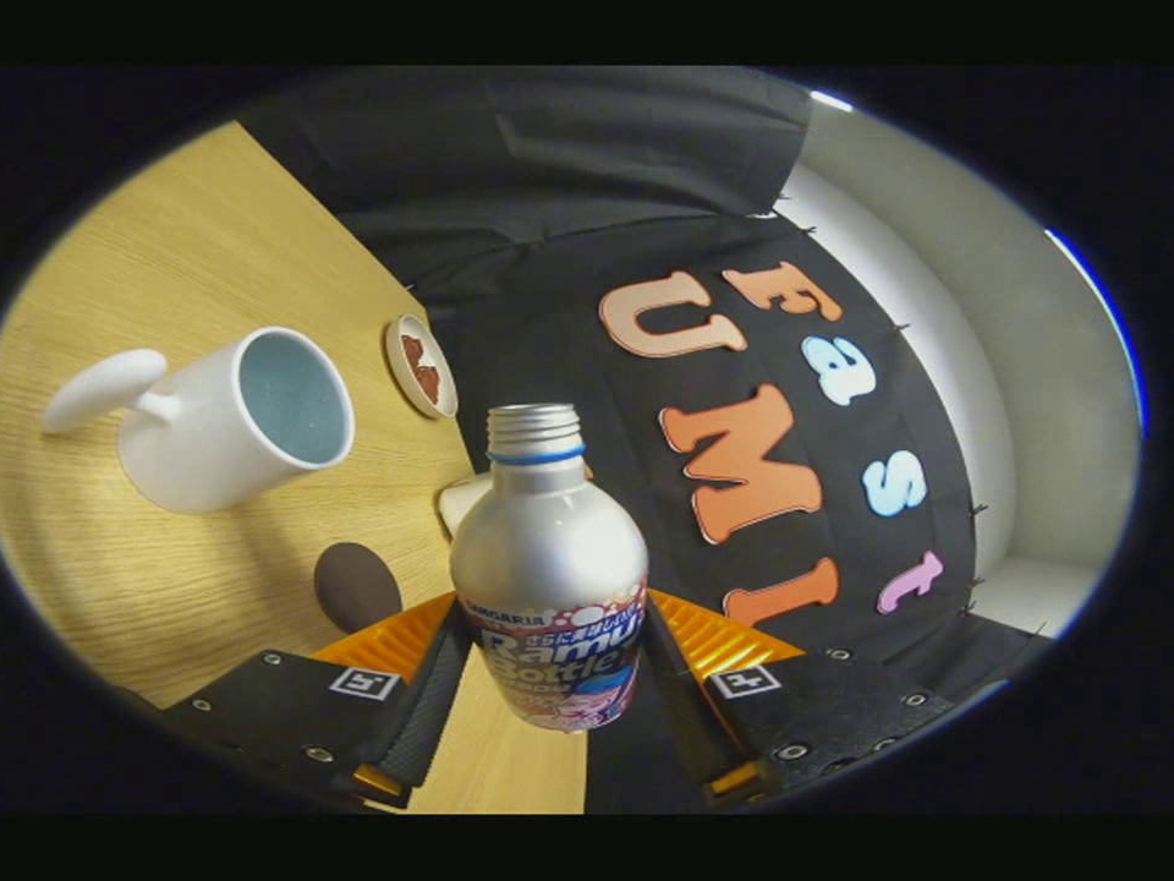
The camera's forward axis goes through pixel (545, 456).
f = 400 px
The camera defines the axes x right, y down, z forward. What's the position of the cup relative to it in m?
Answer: (-0.093, -0.014, 0.092)
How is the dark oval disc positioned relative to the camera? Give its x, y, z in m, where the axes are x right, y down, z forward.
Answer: (-0.138, 0.106, 0.252)
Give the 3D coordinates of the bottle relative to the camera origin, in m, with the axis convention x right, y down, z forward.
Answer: (0.001, 0.032, 0.102)
